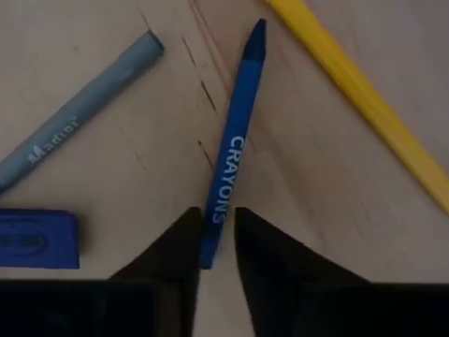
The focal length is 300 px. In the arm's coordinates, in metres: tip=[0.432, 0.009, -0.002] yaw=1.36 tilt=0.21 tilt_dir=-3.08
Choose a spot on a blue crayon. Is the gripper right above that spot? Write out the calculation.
Blue crayon: pixel (228, 168)
Going straight down, the gripper lands at: (223, 224)
Gap right in the picture ≈ 0.002 m
Gap up in the picture ≈ 0.021 m
Picture right, in the arm's axes = (cos(yaw), sin(yaw)) = (cos(1.36), sin(1.36)) = (0.209, 0.978)
Picture up, in the arm's axes = (-sin(yaw), cos(yaw)) = (-0.978, 0.209)
Move = gap right · picture right + gap up · picture up = 0.002 · (0.209, 0.978) + 0.021 · (-0.978, 0.209) = (-0.020, 0.006) m
New position = tip + move = (0.432, 0.009) + (-0.020, 0.006) = (0.412, 0.015) m
Distance to move = √((-0.020)² + 0.006²) = 0.021 m
Lined up (within 0.02 m)? 0.021 ≥ 0.02, so no
